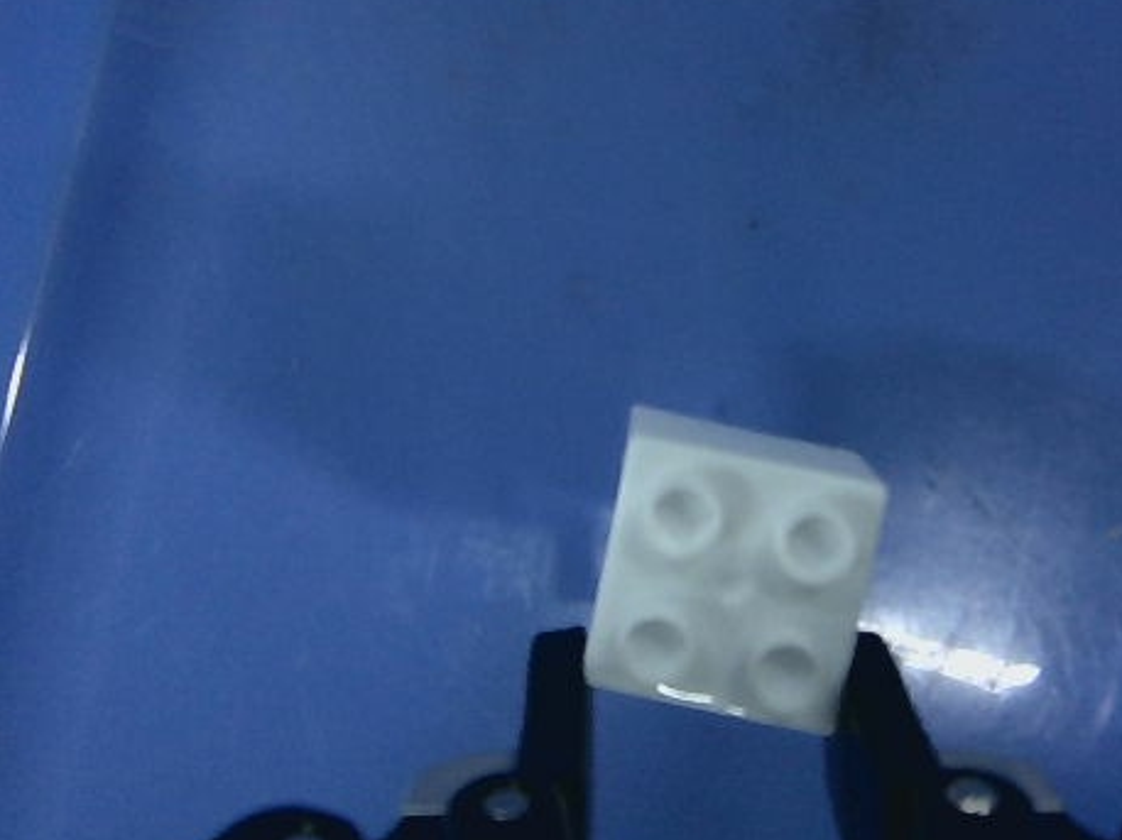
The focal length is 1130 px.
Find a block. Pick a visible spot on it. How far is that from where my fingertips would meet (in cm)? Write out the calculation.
Where the fingertips would meet: pixel (718, 689), depth ≈ 16.0 cm
Block: pixel (741, 537), depth ≈ 13.9 cm
Ahead = object depth − fingertip depth = 13.9 − 16.0 = -2.1 cm
Right of the fingertips ≈ 0.1 cm
Down from the fingertips ≈ -2.6 cm
Distance = √(ahead² + right² + down²) = √((-2.1)² + 0.1² + (-2.6)²) = 3.3 cm
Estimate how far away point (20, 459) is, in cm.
18.0
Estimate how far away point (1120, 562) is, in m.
0.18
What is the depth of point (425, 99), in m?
0.17
